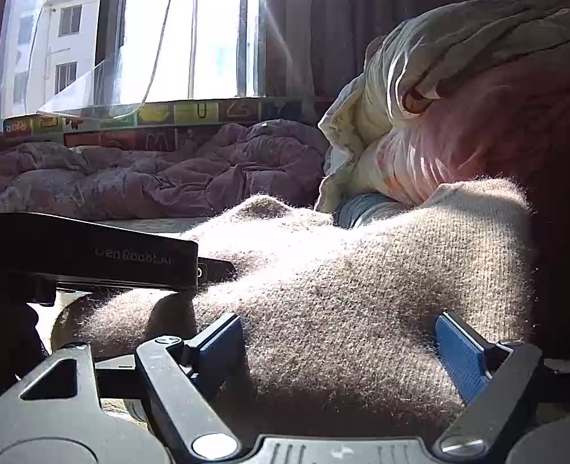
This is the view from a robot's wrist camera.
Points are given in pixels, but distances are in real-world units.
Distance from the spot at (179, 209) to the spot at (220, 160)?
Best guess: 0.25m.
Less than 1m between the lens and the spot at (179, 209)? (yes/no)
no
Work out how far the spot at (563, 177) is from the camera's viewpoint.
0.23m, roughly.
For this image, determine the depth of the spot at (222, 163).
Estimated at 1.41m.
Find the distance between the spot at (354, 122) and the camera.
Looks like 0.68m.
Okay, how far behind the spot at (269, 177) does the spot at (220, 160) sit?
My estimate is 0.20m.
